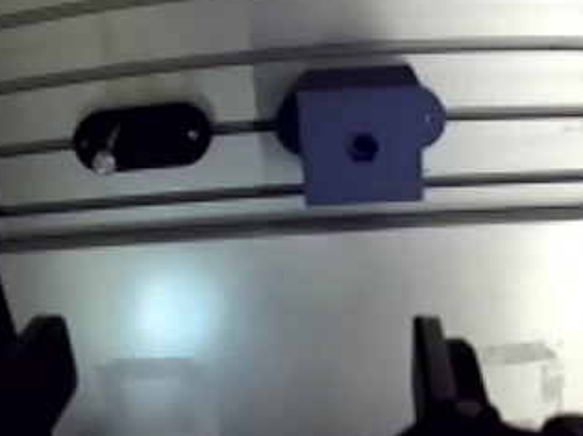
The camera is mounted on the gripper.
Does the width of the black oval fixture exceed 6 cm? (Y/N) N.
